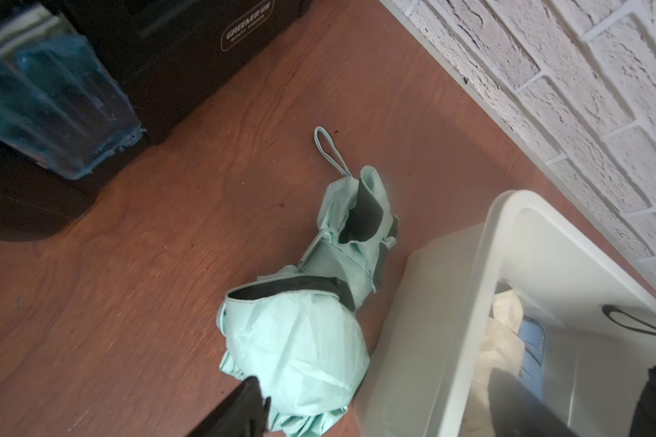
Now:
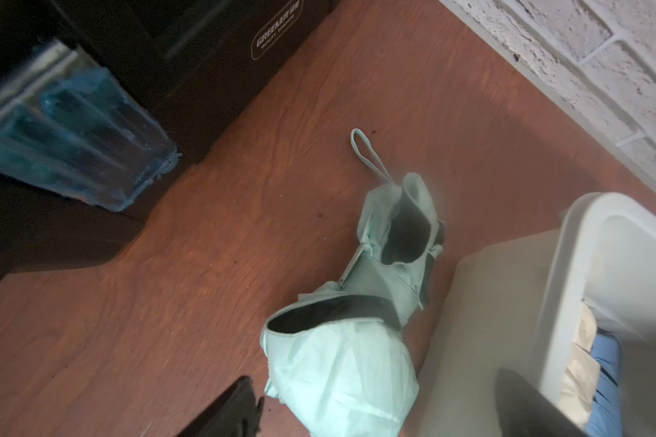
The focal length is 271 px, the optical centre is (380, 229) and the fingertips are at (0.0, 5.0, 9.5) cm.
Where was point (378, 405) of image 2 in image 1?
[331, 373]
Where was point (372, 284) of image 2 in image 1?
[329, 267]
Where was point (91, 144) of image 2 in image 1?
[60, 106]
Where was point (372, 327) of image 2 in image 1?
[328, 301]
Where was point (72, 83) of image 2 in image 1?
[50, 45]
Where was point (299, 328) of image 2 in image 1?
[259, 295]
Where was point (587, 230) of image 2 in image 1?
[505, 219]
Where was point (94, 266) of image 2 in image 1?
[33, 241]
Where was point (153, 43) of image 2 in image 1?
[130, 19]
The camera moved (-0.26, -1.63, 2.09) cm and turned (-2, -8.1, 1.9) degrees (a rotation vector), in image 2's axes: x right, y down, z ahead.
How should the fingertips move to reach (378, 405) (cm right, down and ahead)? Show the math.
Match in image 1: (331, 373)
Lens distortion: small
Corrected for the turn = (331, 373) rotated by (2, 8.1, -1.9) degrees = (375, 360)
Parallax in y = 360 - 405 = -45 px
Pixels from centre = 360 - 229 = 131 px
Depth = (focal length * move down - pixels from centre * move ahead) / parallax = (271 * (-1.63) - 131 * 2.09) / (-45) = (-441.73 - 273.79) / (-45) = -715.52 / (-45) = 15.9 cm
Right of the camera ≈ -0.1 cm
Down from the camera ≈ 9.7 cm
Offset = (right, down, depth) - fingertips = (-0.1, 9.7, 15.9) - (0.0, 5.0, 9.5) = (-0.1, 4.7, 6.4) cm
Between the fingers? no
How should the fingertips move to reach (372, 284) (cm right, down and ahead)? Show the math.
Match in image 1: (329, 267)
Lens distortion: small
Corrected for the turn = (329, 267) rotated by (2, 8.1, -1.9) degrees = (369, 258)
Parallax in y = 258 - 284 = -26 px
Pixels from centre = 258 - 229 = 29 px
Depth = (focal length * move down - pixels from centre * move ahead) / parallax = (271 * (-1.63) - 29 * 2.09) / (-26) = (-441.73 - 60.61) / (-26) = -502.34 / (-26) = 19.3 cm
Right of the camera ≈ -0.6 cm
Down from the camera ≈ 3.7 cm
Offset = (right, down, depth) - fingertips = (-0.6, 3.7, 19.3) - (0.0, 5.0, 9.5) = (-0.6, -1.3, 9.8) cm
Between the fingers? no
